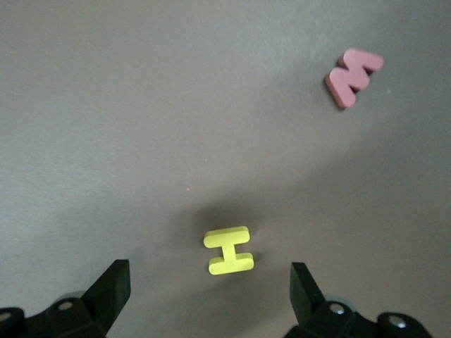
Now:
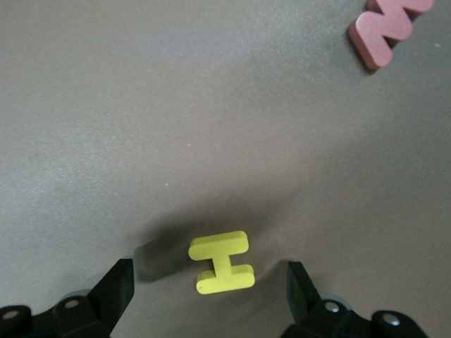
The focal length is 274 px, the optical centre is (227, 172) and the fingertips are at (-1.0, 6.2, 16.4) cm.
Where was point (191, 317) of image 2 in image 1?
[204, 293]
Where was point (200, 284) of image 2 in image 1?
[212, 267]
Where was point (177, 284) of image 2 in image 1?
[193, 265]
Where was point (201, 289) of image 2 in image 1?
[213, 270]
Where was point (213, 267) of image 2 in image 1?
[222, 253]
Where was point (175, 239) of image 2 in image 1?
[193, 230]
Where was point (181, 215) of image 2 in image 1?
[198, 213]
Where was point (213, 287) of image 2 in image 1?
[221, 269]
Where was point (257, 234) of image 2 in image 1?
[256, 229]
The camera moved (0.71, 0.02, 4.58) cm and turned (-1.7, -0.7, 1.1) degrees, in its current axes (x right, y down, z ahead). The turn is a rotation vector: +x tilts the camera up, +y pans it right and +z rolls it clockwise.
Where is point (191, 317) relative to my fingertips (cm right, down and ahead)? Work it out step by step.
Match in image 1: (204, 293)
Lens distortion: small
Without the rotation = (204, 293) rotated by (1.7, 0.7, -1.1) degrees = (210, 284)
Shift in y = 284 - 317 = -33 px
Pixels from centre = 284 - 172 = 112 px
Depth = (focal length × move down - pixels from centre × move ahead) / shift = (274 × 0.02 - 112 × 4.58) / (-33) = (5.48 - 512.96) / (-33) = -507.48 / (-33) = 15.4 cm
Right of the camera = (x - centre x) × depth / focal length = (191 - 227) × 15.4 / 274 = -2.0 cm
Down from the camera = (y - centre y) × depth / focal length = (317 - 172) × 15.4 / 274 = 8.1 cm
Offset = (right, down, depth) - fingertips = (-2.0, 8.1, 15.4) - (-1.0, 6.2, 16.4) = (-1.0, 1.9, -1.0) cm
Between the fingers? no
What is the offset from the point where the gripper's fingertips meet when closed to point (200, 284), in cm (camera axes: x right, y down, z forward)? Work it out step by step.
Match in image 1: (212, 267)
Lens distortion: small
Without the rotation = (212, 267) rotated by (1.7, 0.7, -1.1) degrees = (217, 258)
Shift in y = 258 - 284 = -26 px
Pixels from centre = 258 - 172 = 86 px
Depth = (focal length × move down - pixels from centre × move ahead) / shift = (274 × 0.02 - 86 × 4.58) / (-26) = (5.48 - 393.88) / (-26) = -388.4 / (-26) = 14.9 cm
Right of the camera = (x - centre x) × depth / focal length = (200 - 227) × 14.9 / 274 = -1.5 cm
Down from the camera = (y - centre y) × depth / focal length = (284 - 172) × 14.9 / 274 = 6.1 cm
Offset = (right, down, depth) - fingertips = (-1.5, 6.1, 14.9) - (-1.0, 6.2, 16.4) = (-0.5, -0.1, -1.5) cm
Between the fingers? yes
